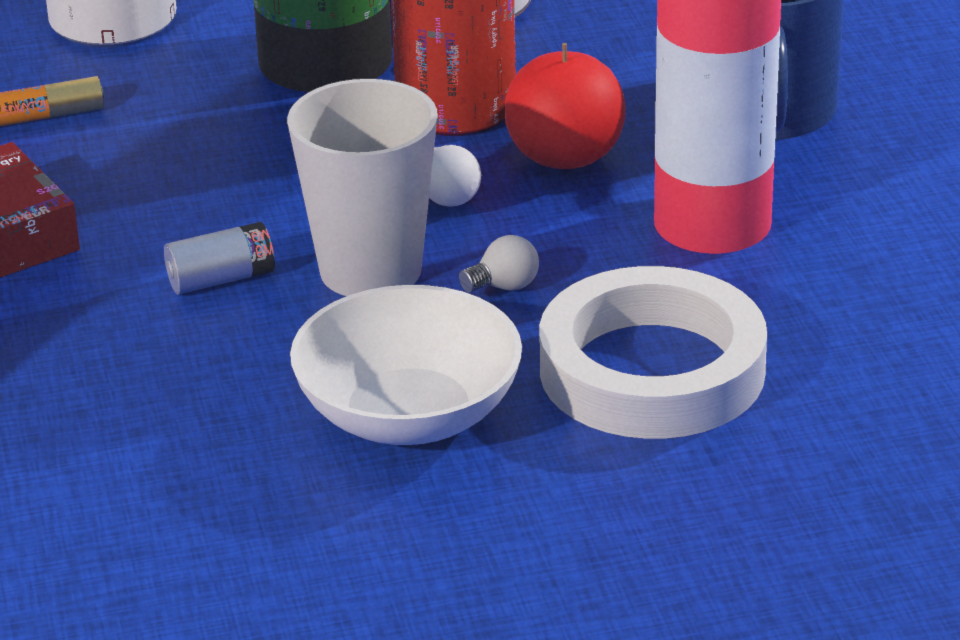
(1) If I'm looking through this camera, how far away is the battery at pixel x=219, y=257 in cm? No need to be exact.
Solution: 137 cm.
(2) distance from camera to pixel x=277, y=632 in cm? No need to be exact.
Solution: 117 cm.
(3) What's the distance from my viewpoint to the cup at pixel x=365, y=188 in cm? No need to be exact.
Solution: 133 cm.
(4) What's the depth to pixel x=757, y=31 in cm? No need to be exact.
Solution: 134 cm.
(5) Give me the range from the camera to the bowl at pixel x=406, y=362. Report lengths in cm. No need to be exact.
Solution: 132 cm.
